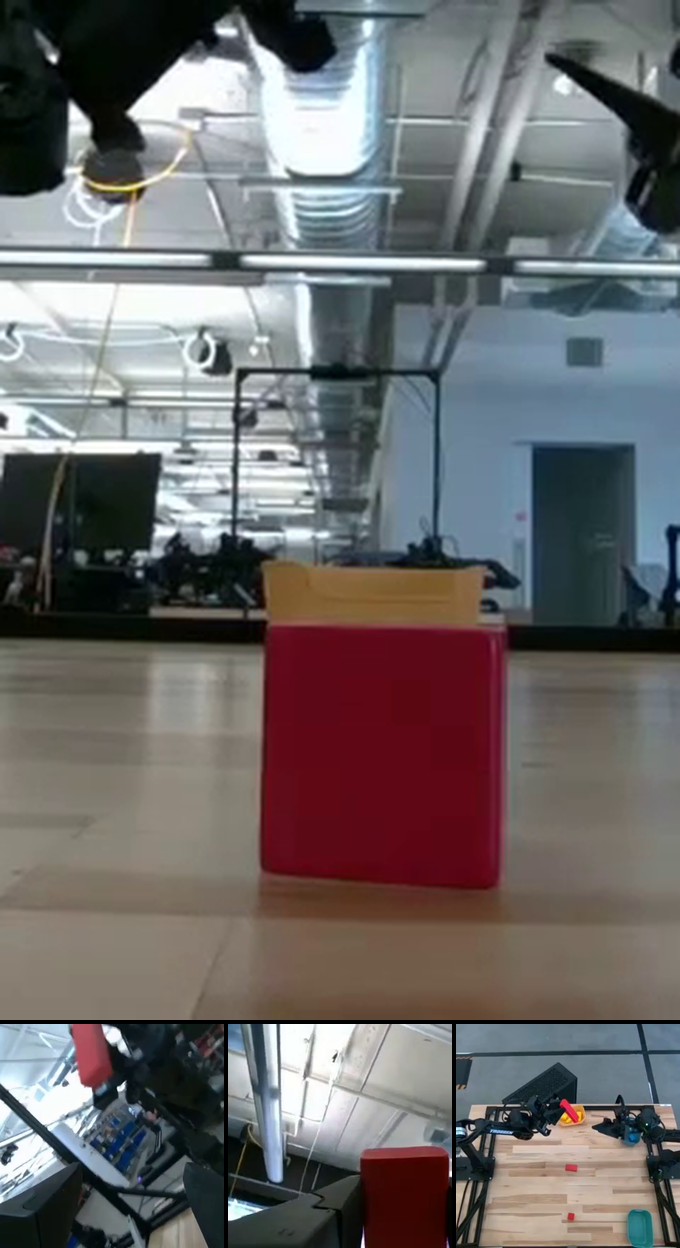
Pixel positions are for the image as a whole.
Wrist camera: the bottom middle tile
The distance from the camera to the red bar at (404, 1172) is 0.1 m.
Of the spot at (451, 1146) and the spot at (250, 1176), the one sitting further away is the spot at (250, 1176).
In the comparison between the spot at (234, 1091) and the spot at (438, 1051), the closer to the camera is the spot at (438, 1051).
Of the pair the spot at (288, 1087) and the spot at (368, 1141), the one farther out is the spot at (368, 1141).
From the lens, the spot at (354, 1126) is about 4.2 m away.
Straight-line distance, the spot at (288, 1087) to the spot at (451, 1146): 2.1 m.
